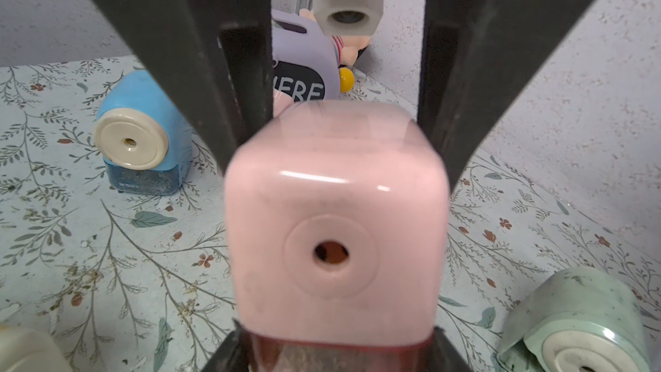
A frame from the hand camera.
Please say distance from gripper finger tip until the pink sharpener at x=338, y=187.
0.056 meters
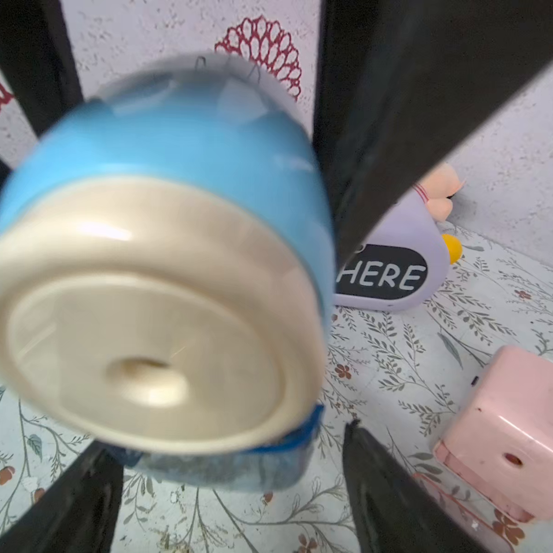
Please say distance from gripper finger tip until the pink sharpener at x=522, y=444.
0.161 meters
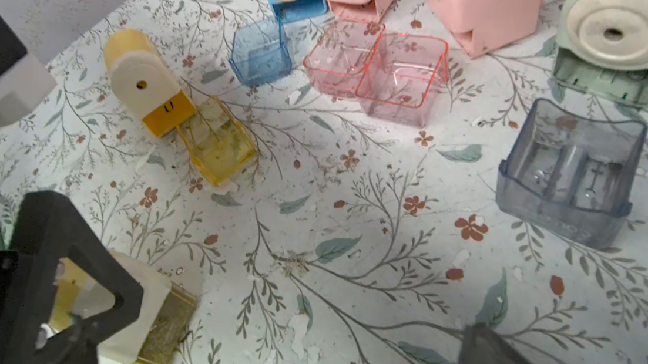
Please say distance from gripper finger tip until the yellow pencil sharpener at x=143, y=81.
0.288 meters
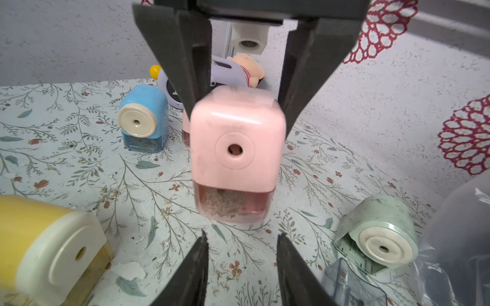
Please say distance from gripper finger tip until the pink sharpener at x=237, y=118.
0.066 meters
